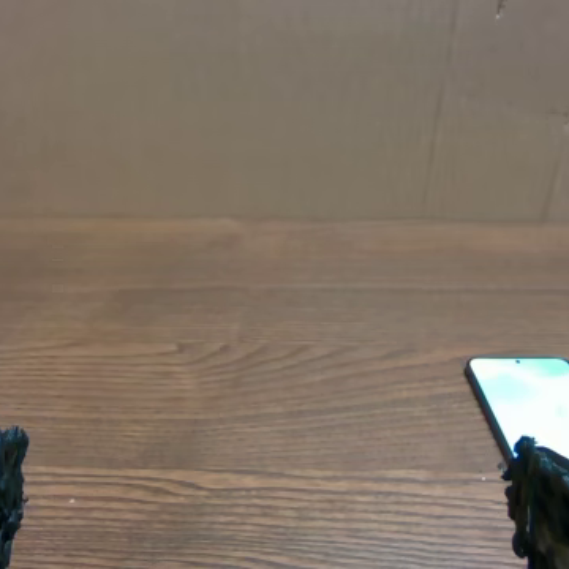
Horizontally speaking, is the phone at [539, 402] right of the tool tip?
yes
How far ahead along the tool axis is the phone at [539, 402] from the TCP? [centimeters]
Estimated 19.6 centimeters.
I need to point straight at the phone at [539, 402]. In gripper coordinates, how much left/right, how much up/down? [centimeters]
Go 17.6 centimeters to the right and 14.4 centimeters down.
